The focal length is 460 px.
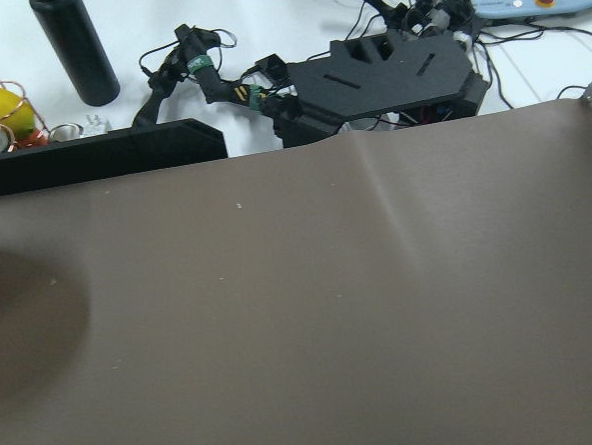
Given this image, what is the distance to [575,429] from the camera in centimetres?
39.8

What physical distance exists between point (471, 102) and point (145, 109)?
48.1cm

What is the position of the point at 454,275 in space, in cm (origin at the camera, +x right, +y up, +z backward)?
(16.5, -5.5, -48.3)

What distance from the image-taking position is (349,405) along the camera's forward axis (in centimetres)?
41.5

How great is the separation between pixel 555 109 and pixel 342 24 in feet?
1.481

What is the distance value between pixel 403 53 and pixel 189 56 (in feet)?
1.053

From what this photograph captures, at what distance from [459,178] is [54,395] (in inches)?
19.12

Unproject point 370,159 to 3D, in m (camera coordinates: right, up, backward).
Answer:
(0.092, 0.077, -0.572)

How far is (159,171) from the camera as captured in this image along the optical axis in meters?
0.572

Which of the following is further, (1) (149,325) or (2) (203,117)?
(2) (203,117)

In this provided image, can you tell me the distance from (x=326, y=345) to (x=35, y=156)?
0.398 meters

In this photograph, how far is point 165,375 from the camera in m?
0.434

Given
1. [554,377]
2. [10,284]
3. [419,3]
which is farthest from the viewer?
[419,3]

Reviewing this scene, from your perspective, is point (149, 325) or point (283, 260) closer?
point (149, 325)

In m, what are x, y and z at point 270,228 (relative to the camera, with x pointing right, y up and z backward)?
(-0.029, -0.007, -0.522)

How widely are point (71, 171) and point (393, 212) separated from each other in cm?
39.2

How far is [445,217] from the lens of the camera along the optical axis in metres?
0.522

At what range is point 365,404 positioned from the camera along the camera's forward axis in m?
0.415

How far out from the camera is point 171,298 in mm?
478

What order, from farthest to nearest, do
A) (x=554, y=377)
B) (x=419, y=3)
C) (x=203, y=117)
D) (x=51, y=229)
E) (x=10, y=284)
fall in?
(x=419, y=3) → (x=203, y=117) → (x=51, y=229) → (x=10, y=284) → (x=554, y=377)

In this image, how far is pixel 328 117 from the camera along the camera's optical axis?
59.8 cm

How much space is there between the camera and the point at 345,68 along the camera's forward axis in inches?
25.20

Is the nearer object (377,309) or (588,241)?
(377,309)
